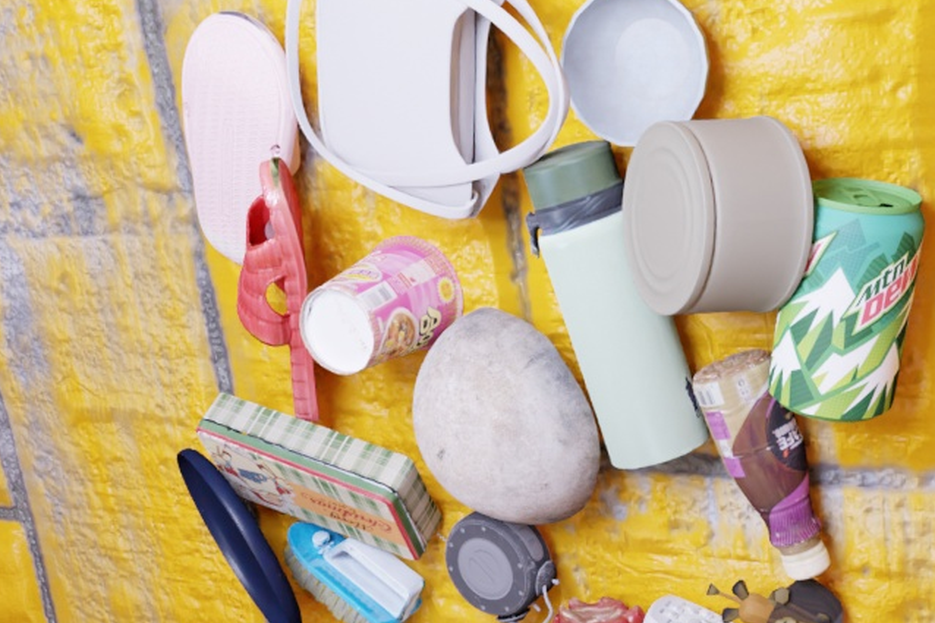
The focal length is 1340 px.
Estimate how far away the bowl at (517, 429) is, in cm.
102.7
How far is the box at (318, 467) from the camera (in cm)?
115.1
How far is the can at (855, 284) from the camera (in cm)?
87.6
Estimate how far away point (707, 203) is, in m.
0.836
